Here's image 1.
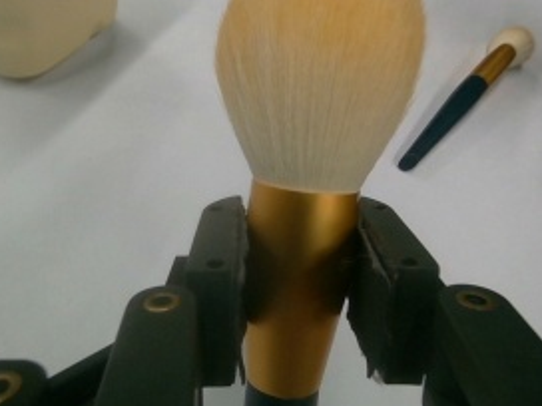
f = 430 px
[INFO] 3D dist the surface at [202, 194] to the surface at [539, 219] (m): 0.204
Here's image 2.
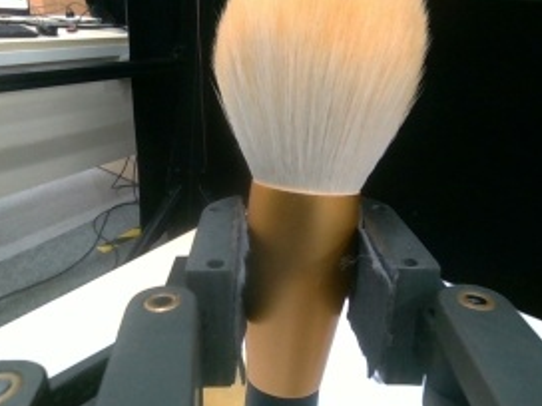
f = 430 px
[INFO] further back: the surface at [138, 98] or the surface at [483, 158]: surface at [138, 98]
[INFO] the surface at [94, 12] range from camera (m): 1.937
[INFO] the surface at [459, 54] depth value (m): 0.939
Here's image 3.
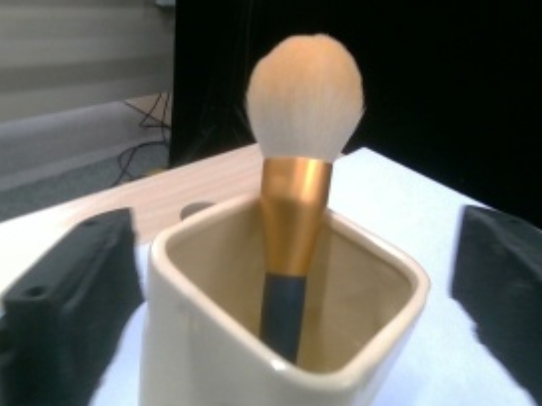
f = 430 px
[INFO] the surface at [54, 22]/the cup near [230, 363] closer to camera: cup near [230, 363]
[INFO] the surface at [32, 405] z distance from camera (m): 0.066
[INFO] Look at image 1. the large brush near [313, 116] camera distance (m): 0.070
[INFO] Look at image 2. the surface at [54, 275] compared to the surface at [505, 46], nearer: surface at [505, 46]
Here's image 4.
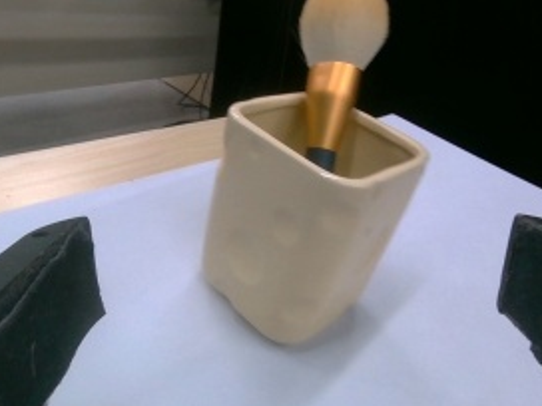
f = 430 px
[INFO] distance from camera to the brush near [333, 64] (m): 0.226
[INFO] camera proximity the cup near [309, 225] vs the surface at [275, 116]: cup near [309, 225]
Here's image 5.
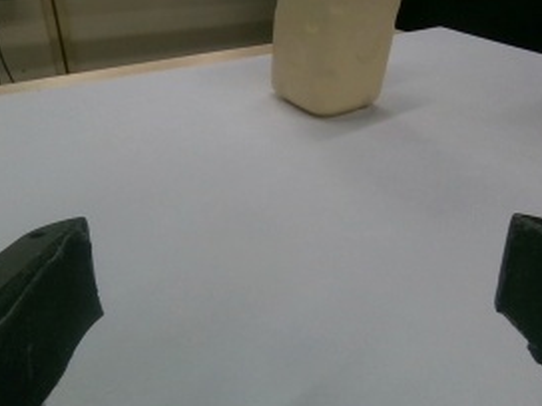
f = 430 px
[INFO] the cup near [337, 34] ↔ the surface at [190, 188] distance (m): 0.164
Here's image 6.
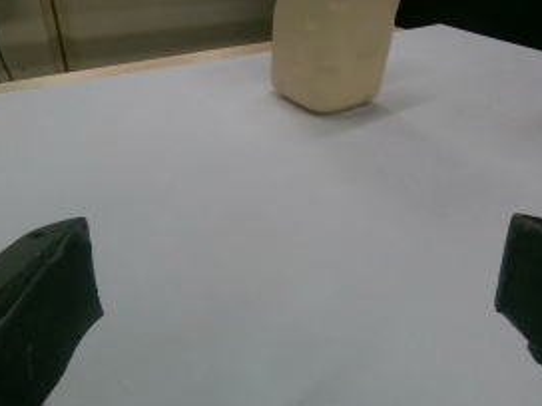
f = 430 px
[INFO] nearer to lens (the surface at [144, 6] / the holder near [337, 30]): holder near [337, 30]
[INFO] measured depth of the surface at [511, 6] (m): 0.972
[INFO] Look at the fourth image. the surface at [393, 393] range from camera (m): 0.227
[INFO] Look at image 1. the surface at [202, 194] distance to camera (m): 0.208
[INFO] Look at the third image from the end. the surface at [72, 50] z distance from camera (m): 1.346
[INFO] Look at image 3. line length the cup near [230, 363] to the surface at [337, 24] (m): 1.105
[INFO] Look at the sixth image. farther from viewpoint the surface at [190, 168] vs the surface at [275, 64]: surface at [275, 64]
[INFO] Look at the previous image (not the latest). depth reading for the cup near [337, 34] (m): 0.328
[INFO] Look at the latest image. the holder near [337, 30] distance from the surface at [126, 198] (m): 0.199
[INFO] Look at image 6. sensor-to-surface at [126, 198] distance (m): 0.260
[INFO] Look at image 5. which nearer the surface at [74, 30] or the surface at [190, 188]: surface at [190, 188]
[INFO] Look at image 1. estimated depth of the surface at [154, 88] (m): 0.231
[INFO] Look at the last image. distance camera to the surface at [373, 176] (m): 0.298
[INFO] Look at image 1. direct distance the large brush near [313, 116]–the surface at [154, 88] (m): 0.182
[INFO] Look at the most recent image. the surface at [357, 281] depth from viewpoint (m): 0.214
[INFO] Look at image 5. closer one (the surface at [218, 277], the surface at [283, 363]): surface at [283, 363]
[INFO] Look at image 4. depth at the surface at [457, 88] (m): 0.988
